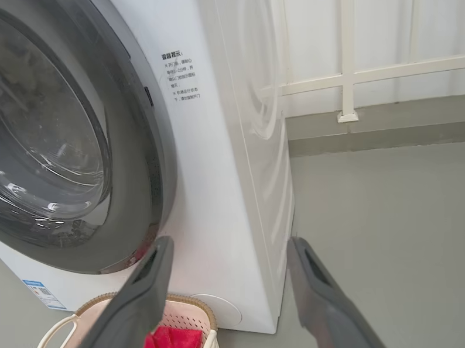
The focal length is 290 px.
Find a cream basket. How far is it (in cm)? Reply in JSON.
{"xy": [188, 314], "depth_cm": 49.7}
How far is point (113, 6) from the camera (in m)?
0.270
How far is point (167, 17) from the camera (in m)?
0.262
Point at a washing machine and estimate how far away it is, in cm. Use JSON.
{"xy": [32, 124], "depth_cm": 43.2}
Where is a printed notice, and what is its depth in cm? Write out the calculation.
Pixel: (178, 63)
Endpoints: (166, 78), (195, 73)
Apparent span = √((195 − 166)² + (78 − 73)²) = 29 px
Physical span ≈ 3.1 cm
Depth = focal length × physical span / apparent span = 290 × 3.1 / 29 = 31.0 cm
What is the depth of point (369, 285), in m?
0.572
